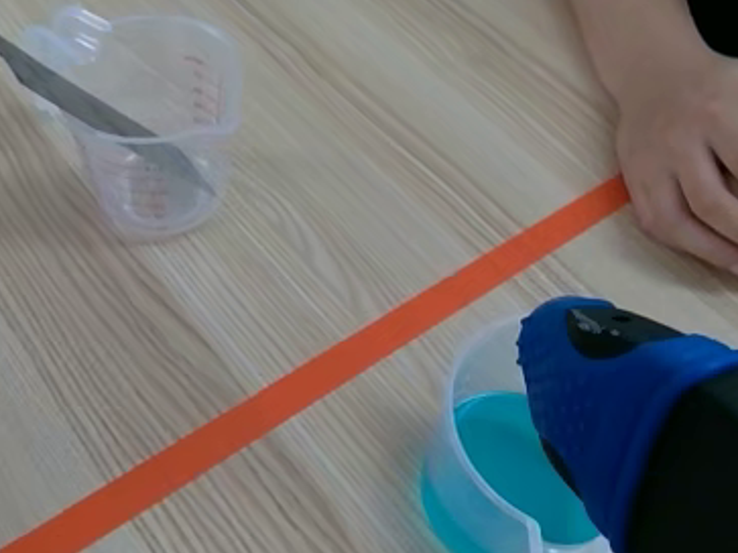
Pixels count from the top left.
closest to lens, the point at (673, 369) or the point at (322, 295):
The point at (673, 369).
the point at (236, 9) camera depth:
56.2 cm.
far object the point at (98, 161) vs the point at (728, 427):
The point at (98, 161).
line length the point at (348, 269) to the point at (322, 295):
2.4 cm.
depth of the point at (202, 90):
43.0 cm.
depth to the point at (348, 269):
44.2 cm.
